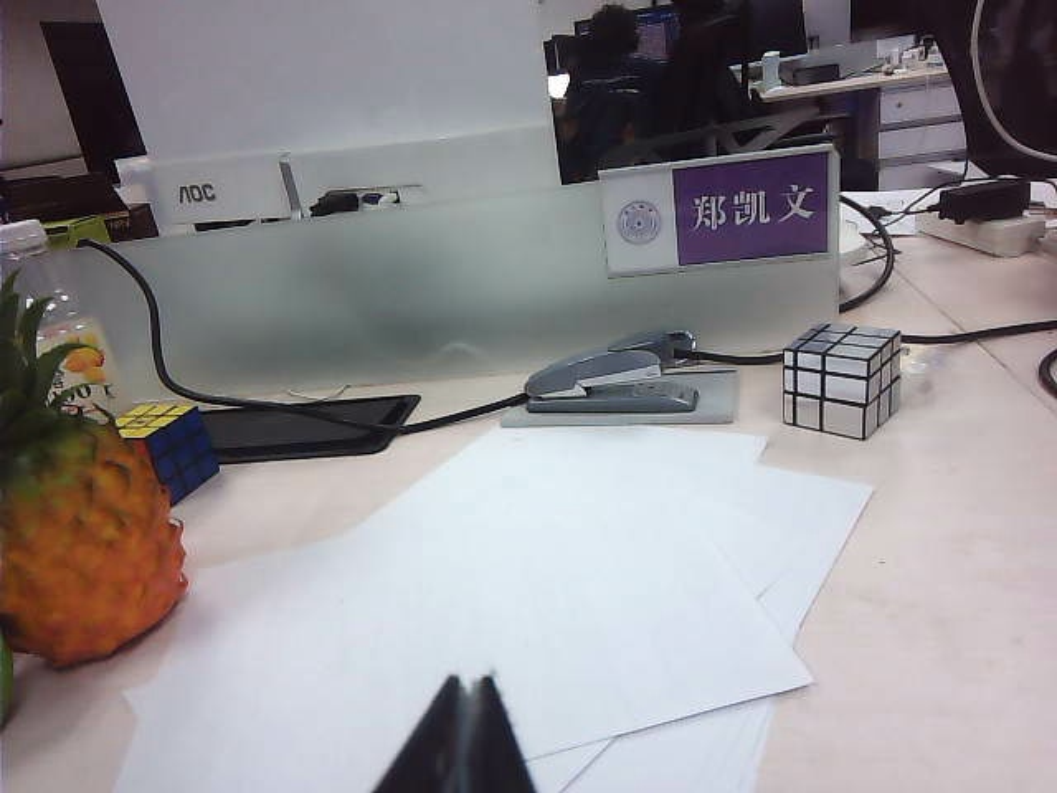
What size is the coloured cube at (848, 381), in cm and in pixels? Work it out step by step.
True size ≈ 7.6 cm
Endpoints: (784, 379), (898, 383)
Size in pixels = sqrt((898 - 784)^2 + (383 - 379)^2) = 114 px
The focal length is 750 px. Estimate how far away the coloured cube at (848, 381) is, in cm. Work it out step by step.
Depth = focal length * true size / size in pixels = 750 * 7.6 / 114 = 50.0 cm
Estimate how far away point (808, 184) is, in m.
0.597
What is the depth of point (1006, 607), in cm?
34.2
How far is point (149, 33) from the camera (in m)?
0.853
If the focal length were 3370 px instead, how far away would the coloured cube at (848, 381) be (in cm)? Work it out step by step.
Depth = focal length * true size / size in pixels = 3370 * 7.6 / 114 = 224.7 cm
